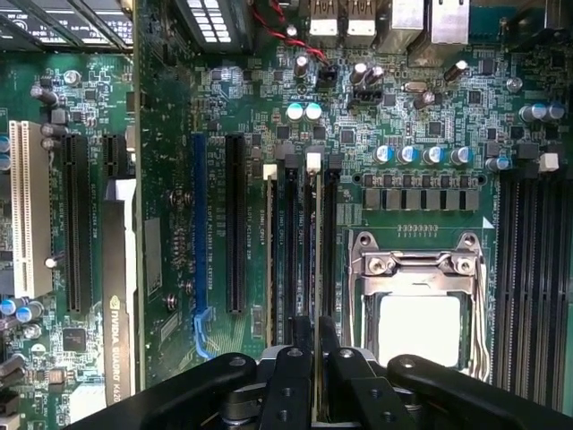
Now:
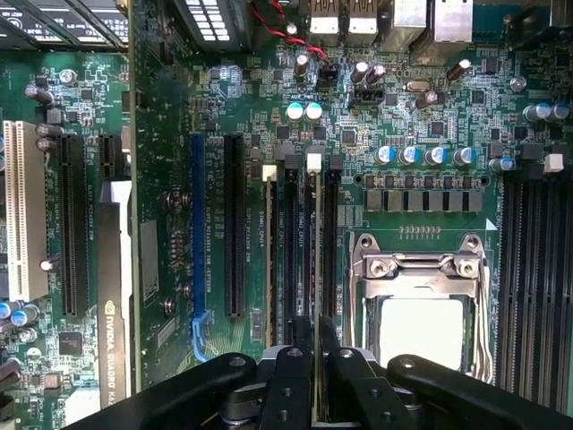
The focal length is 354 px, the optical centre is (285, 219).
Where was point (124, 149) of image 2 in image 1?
[128, 148]
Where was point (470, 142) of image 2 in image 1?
[467, 142]
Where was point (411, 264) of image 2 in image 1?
[409, 262]
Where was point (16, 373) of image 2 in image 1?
[21, 368]
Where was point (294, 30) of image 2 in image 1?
[293, 32]
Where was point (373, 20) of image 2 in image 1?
[372, 22]
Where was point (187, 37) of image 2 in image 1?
[189, 38]
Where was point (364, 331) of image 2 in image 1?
[363, 327]
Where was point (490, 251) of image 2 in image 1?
[486, 249]
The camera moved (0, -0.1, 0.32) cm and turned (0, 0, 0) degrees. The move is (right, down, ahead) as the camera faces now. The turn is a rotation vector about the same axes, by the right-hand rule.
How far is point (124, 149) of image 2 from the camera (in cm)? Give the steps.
Match in image 1: (128, 148)
Lens distortion: small
Corrected for the turn = (128, 148) rotated by (0, 0, 0) degrees = (128, 148)
Parallax in x = 128 − 124 = 4 px, too small to triangulate
Depth by eye ≈ 11.0 cm
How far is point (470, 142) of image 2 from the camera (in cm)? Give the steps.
Match in image 1: (467, 142)
Lens distortion: small
Corrected for the turn = (467, 142) rotated by (0, 0, 0) degrees = (467, 142)
Parallax in x = 467 − 470 = -3 px, too small to triangulate
Depth by eye ≈ 18.1 cm
